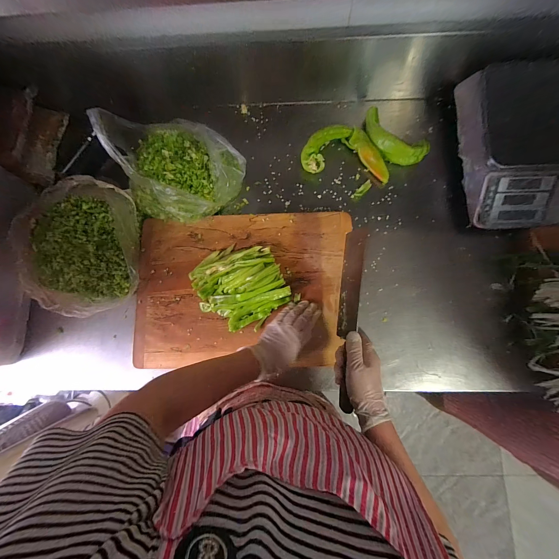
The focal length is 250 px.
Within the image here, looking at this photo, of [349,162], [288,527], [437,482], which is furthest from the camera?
[437,482]

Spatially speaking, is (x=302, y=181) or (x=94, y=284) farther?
(x=302, y=181)

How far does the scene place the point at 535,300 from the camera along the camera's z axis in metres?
0.522

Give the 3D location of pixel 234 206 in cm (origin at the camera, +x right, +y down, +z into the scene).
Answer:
(-11.3, -18.3, 63.0)

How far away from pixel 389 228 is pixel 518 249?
0.270 metres

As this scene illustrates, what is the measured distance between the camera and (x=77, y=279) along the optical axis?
1.768ft

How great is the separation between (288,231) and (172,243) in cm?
26.6

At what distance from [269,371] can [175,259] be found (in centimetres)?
32.5

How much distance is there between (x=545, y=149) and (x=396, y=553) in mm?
715

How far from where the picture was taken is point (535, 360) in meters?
0.534

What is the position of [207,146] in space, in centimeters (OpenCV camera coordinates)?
(-16.0, -29.6, 55.6)

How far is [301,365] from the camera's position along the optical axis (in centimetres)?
49.2

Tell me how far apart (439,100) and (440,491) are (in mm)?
1578

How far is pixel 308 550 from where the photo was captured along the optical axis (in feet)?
0.548

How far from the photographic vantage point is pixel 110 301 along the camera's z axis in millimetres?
559

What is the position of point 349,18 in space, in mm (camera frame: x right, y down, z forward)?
(153, -567, 543)

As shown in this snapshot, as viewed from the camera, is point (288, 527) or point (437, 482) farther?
point (437, 482)

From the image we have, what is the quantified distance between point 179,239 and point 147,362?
276 mm

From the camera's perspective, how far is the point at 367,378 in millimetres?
388

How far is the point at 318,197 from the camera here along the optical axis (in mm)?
626

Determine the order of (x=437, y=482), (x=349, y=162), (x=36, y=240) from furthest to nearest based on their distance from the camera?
(x=437, y=482), (x=349, y=162), (x=36, y=240)

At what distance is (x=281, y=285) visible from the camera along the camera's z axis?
20.76 inches
